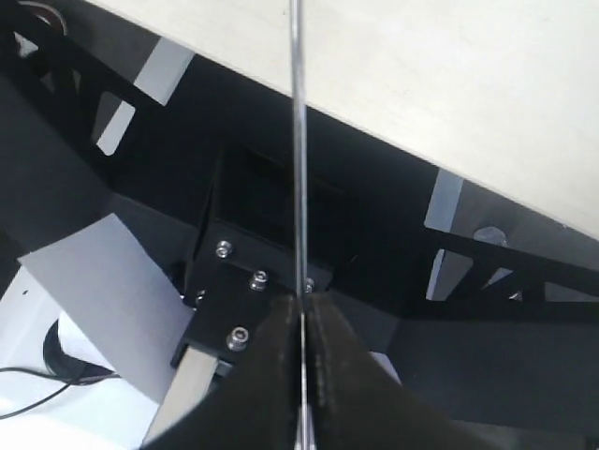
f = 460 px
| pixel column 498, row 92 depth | 22 cm |
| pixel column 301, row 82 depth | 23 cm |
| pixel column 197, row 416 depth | 7 cm |
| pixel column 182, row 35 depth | 23 cm |
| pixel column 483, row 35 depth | 21 cm |
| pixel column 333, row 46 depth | 22 cm |
